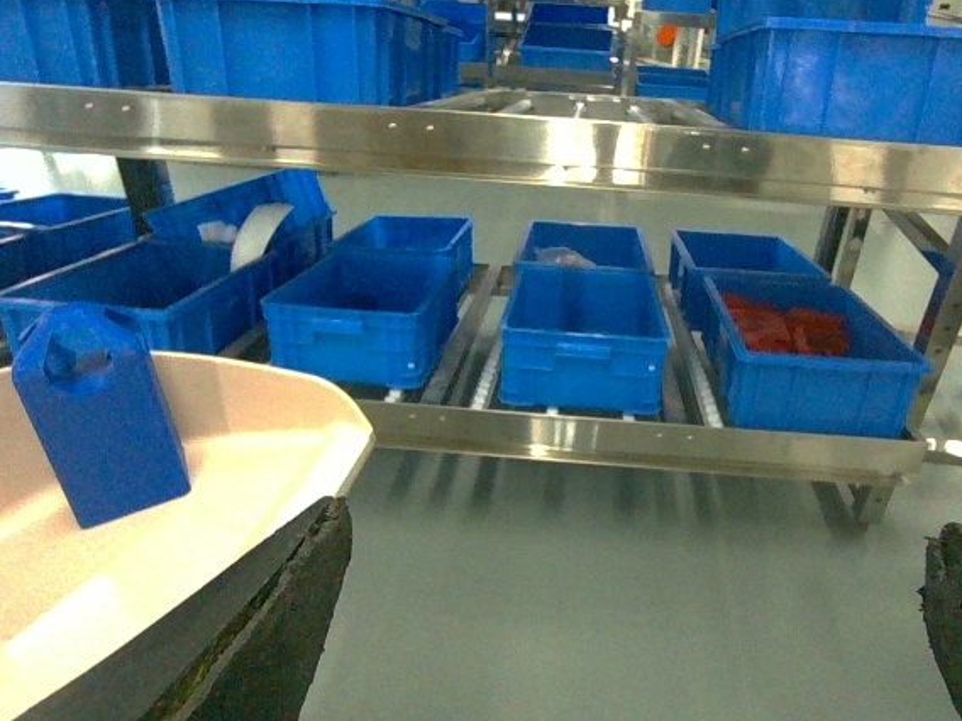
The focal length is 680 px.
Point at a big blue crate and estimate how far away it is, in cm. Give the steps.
Position in the image: (856, 395)
Edges: (712, 349), (928, 364)
Size in pixels = sqrt((928 - 712)**2 + (364 - 349)**2) = 217 px
True size ~ 41.4 cm
Distance from the camera = focal length * true size / size in pixels = 680 * 41.4 / 217 = 129.7 cm
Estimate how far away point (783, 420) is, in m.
1.323
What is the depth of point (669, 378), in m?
1.519
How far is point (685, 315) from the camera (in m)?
1.858
